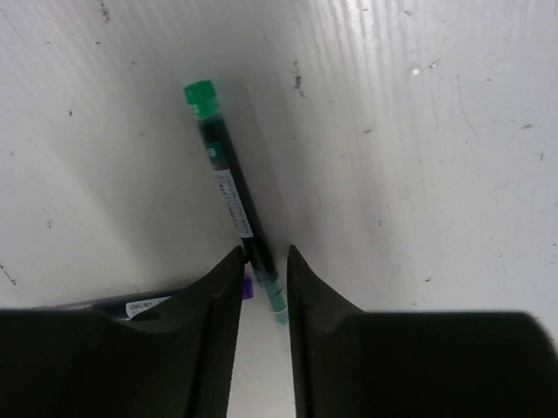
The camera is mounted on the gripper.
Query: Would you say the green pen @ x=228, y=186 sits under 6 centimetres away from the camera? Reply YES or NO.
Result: NO.
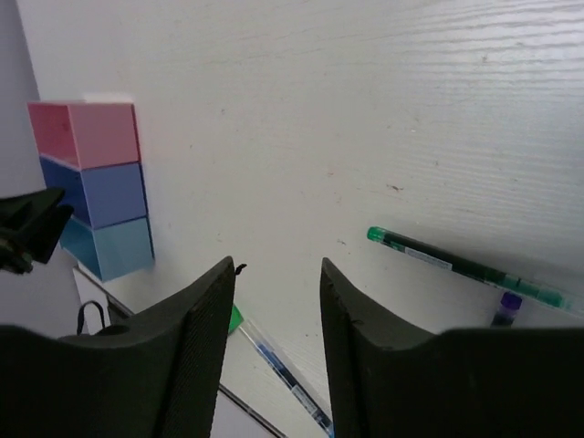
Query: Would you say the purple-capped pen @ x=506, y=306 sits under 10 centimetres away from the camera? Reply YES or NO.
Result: NO.
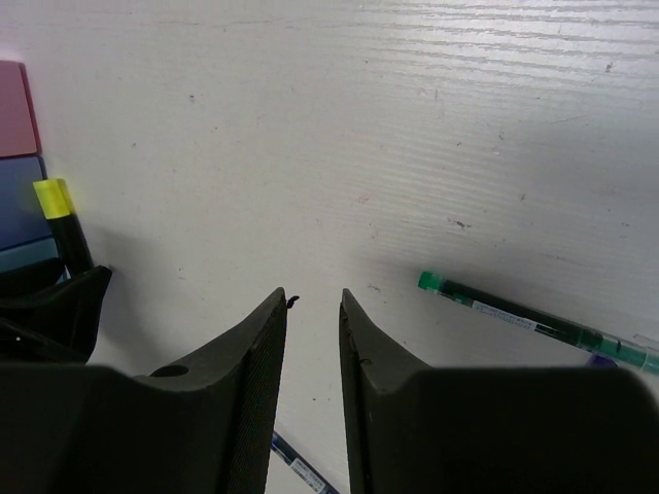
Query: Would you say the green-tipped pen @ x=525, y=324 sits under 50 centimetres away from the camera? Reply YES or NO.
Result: YES.
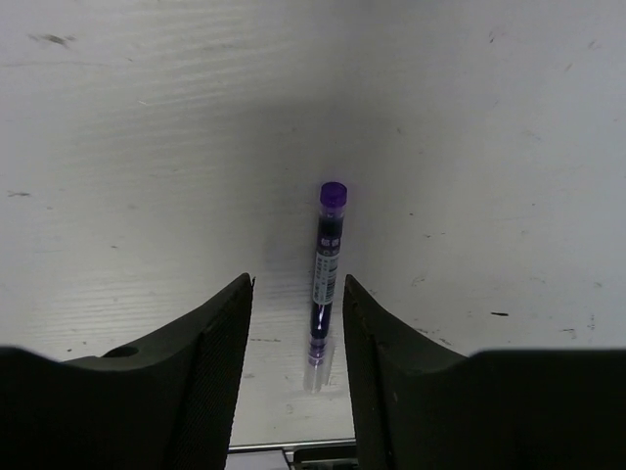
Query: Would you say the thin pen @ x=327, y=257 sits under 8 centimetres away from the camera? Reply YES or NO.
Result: NO.
